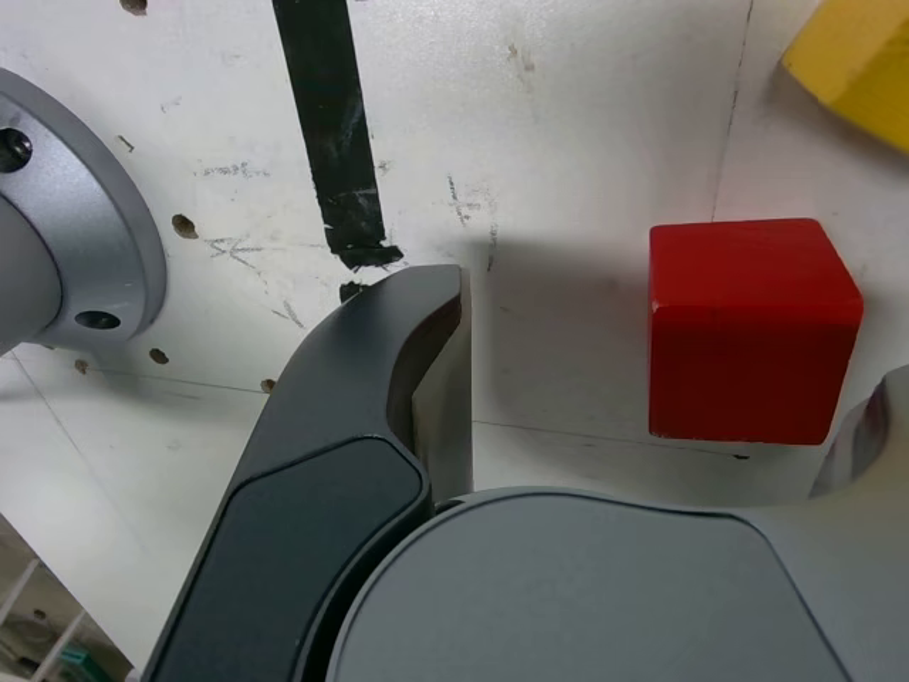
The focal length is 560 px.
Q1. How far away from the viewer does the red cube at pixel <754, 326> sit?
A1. 10.4 cm.

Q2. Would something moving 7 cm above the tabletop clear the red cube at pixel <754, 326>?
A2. Yes.

